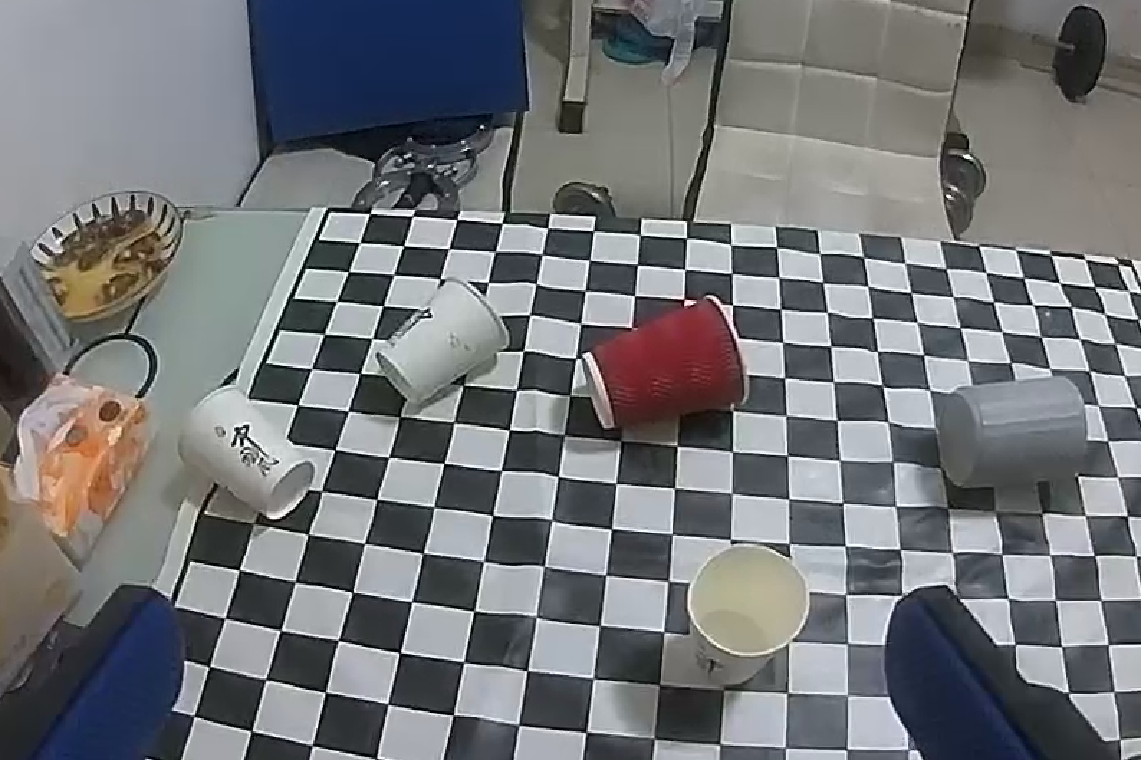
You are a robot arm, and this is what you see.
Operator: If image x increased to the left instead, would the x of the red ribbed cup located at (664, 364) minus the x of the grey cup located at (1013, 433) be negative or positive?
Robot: positive
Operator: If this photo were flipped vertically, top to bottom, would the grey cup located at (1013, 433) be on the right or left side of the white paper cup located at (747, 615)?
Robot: right
